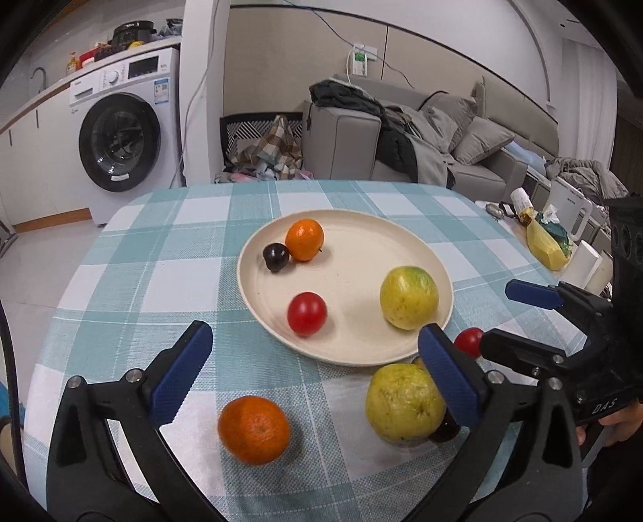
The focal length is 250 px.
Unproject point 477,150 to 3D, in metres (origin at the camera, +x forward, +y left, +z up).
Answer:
(1.162, -0.981, 0.610)

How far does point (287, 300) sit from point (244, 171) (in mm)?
1412

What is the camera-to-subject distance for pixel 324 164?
1034 millimetres

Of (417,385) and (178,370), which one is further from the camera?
(417,385)

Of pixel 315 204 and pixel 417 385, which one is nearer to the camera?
pixel 417 385

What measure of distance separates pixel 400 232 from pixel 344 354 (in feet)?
0.541

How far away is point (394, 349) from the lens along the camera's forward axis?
17.4 cm

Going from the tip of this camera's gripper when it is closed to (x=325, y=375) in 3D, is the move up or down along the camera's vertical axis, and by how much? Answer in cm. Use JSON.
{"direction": "down", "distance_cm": 5.4}

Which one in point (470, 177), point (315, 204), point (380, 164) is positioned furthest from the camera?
point (470, 177)

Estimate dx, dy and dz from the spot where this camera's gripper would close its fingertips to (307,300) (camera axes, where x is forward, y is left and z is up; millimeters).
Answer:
(43, 5, 0)

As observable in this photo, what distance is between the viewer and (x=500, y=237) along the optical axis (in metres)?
0.352

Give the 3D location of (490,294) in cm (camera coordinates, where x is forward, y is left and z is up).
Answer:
(23.7, -21.0, -5.1)

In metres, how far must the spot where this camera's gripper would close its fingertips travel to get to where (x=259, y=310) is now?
0.070

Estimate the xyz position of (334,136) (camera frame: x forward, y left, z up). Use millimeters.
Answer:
(868, -76, 437)

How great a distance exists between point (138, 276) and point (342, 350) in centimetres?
21.5

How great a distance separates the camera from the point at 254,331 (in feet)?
0.606

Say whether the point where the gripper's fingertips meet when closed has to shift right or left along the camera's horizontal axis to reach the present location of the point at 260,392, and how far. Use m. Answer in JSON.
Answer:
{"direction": "left", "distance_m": 0.036}

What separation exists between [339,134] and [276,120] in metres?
0.721

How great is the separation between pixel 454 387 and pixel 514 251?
391 millimetres

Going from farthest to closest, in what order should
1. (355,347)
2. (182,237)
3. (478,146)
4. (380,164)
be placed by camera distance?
(478,146) > (380,164) > (182,237) > (355,347)

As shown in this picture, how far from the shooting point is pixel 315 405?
14.1 centimetres

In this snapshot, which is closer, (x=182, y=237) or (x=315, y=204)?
(x=182, y=237)

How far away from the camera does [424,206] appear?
1.322 feet

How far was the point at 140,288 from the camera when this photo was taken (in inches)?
7.86

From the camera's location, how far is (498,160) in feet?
3.909

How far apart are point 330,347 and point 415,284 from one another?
77mm

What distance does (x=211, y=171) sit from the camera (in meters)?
1.103
